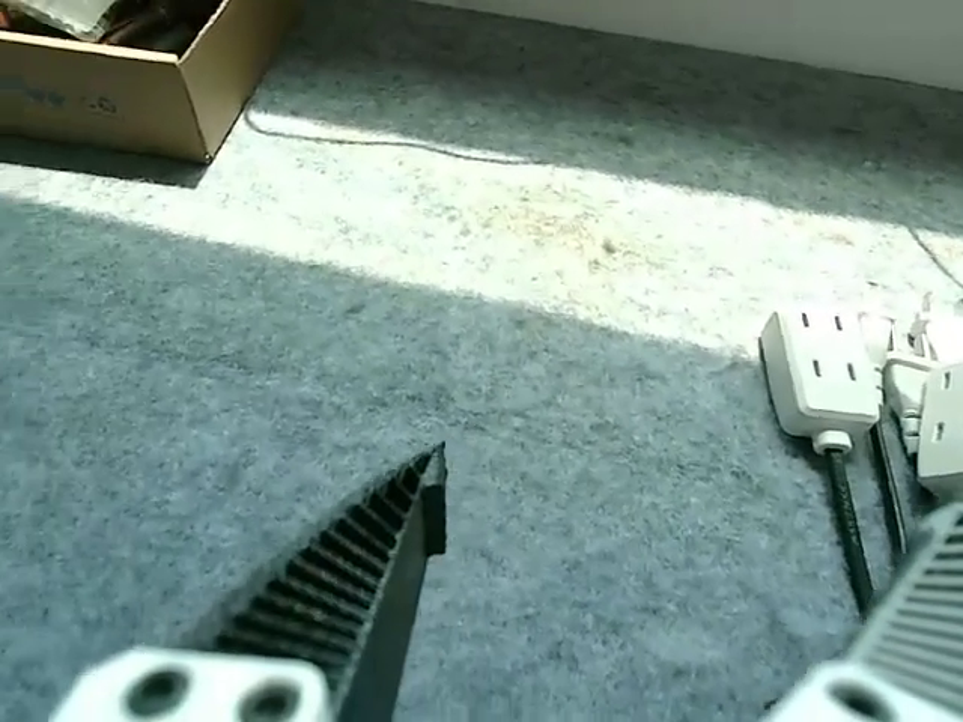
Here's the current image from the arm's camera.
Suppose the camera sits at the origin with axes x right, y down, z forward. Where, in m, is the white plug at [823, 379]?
(0.117, 0.006, 0.234)
